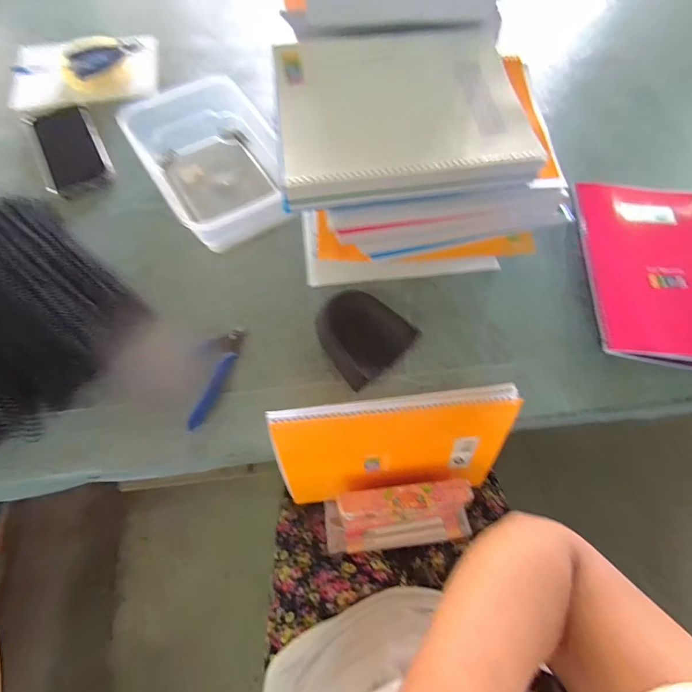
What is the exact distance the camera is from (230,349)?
0.43 m

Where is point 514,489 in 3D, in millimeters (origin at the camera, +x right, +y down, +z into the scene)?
(582, 490, 1256)

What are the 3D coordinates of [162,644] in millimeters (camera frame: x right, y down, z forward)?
(-523, 859, 1119)

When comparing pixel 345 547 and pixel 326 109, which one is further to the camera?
pixel 345 547

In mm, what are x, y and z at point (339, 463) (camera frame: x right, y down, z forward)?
(-7, 153, 491)

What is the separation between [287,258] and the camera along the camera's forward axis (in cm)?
47.3

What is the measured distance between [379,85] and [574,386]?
0.40 m

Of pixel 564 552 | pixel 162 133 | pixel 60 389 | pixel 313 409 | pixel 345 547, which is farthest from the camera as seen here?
pixel 162 133

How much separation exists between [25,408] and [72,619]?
0.98m

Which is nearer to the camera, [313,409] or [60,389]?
[313,409]

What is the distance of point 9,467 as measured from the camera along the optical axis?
394mm

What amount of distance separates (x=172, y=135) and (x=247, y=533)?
118.7 cm

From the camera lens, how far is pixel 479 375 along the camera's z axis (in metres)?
0.42

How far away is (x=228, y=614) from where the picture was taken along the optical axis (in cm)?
119.7

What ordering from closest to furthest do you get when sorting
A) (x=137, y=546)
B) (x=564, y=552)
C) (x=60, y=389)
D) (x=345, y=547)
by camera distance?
(x=564, y=552) → (x=60, y=389) → (x=345, y=547) → (x=137, y=546)

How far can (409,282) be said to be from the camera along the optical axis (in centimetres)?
46.2

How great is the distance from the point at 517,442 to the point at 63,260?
1.31 m

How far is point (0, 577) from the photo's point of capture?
1.07 meters

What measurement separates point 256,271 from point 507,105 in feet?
1.09

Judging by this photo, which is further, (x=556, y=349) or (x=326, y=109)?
(x=556, y=349)

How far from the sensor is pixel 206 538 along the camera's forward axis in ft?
4.07

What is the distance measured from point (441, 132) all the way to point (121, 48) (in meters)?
0.60

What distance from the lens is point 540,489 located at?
1229 millimetres
